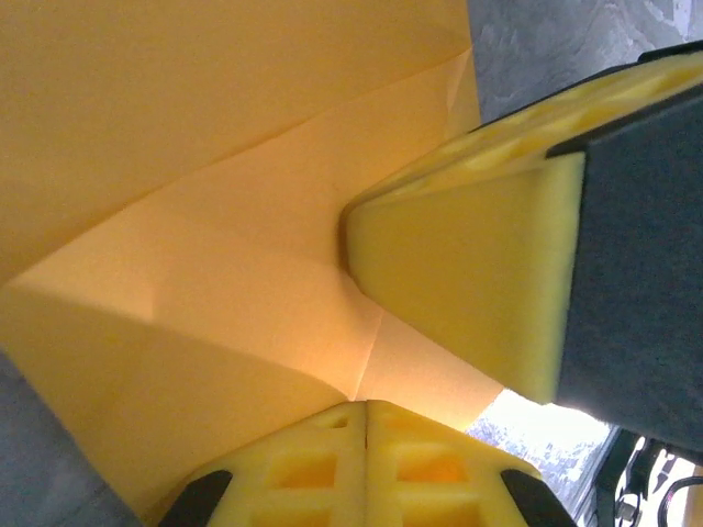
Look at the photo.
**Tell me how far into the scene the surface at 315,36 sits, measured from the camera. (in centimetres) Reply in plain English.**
From the lens, the surface at 315,36 is about 6.9 centimetres away.

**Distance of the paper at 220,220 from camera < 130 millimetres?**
yes

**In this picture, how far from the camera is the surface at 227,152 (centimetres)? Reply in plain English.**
The surface at 227,152 appears at a camera distance of 6.3 centimetres.

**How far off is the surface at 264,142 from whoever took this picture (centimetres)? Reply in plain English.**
The estimated depth of the surface at 264,142 from the camera is 6.6 centimetres.

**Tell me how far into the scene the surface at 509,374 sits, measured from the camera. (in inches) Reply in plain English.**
Measured from the camera, the surface at 509,374 is 2.4 inches away.

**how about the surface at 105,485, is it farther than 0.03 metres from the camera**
yes

